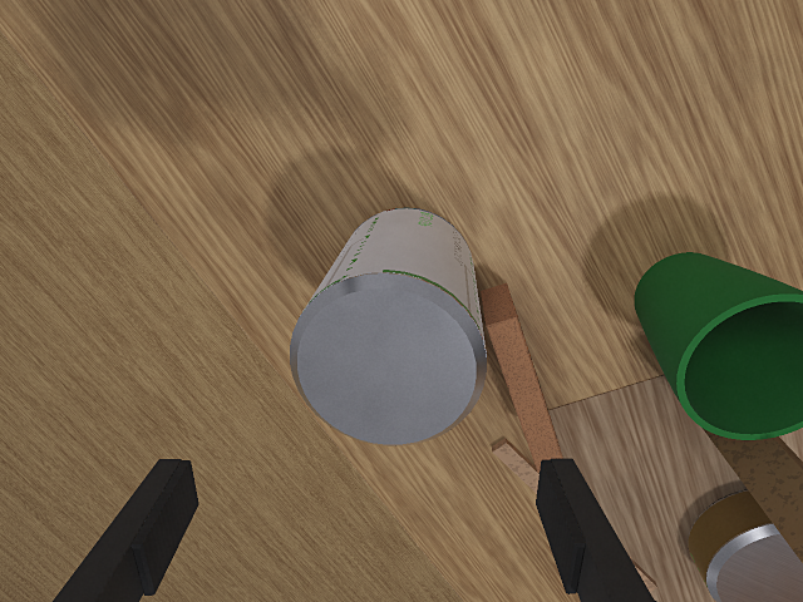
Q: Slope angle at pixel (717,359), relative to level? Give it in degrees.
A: 83
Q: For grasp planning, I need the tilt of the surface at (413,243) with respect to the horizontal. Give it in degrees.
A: 90
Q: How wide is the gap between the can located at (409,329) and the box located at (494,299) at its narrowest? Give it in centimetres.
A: 0.6
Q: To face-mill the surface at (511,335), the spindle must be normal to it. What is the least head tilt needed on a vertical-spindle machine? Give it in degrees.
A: 0
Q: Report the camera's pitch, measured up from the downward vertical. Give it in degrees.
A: 24
